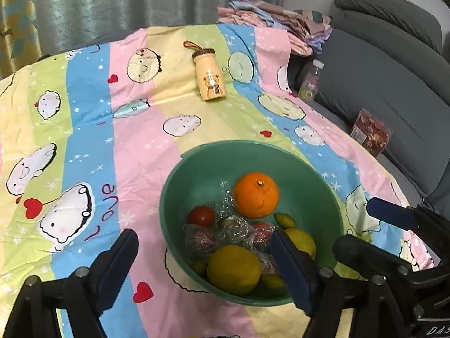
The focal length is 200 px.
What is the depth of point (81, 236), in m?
0.238
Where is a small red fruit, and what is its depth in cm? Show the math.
Position in the image: (203, 215)
Endpoints: (190, 212), (214, 218)
Size in pixels = sqrt((214 - 190)^2 + (218 - 212)^2) = 25 px
True size: about 3.2 cm
Distance = focal length * true size / size in pixels = 200 * 3.2 / 25 = 25.6 cm
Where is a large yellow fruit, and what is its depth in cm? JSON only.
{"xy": [233, 269], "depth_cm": 17.8}
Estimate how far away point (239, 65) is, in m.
0.541
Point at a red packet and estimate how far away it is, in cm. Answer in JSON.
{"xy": [369, 132], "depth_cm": 42.2}
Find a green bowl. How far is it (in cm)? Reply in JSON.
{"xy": [192, 184], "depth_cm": 25.2}
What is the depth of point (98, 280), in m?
0.061
